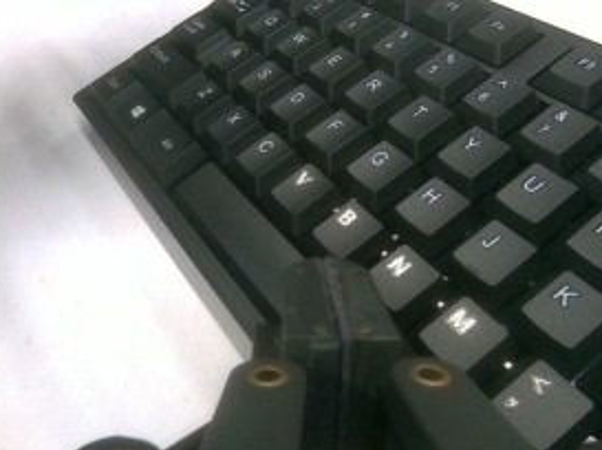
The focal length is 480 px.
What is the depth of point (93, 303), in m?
0.151
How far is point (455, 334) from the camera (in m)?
0.099
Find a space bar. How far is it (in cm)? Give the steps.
Position in the image: (254, 252)
Opposite edges: (219, 258), (262, 217)
Span in pixels = √((262 − 219)² + (258 − 217)²) = 59 px
Real span ≈ 1.6 cm
Depth = focal length × real span / span in pixels = 480 × 1.6 / 59 = 13.0 cm
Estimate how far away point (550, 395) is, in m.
0.089
